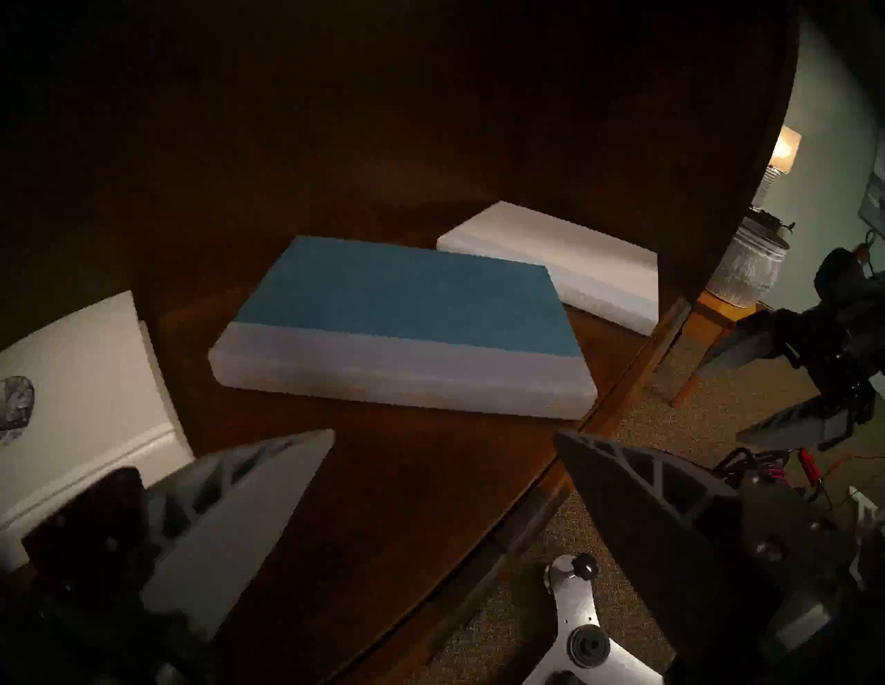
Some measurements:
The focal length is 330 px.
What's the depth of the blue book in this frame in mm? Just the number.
228

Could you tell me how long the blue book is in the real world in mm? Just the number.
240

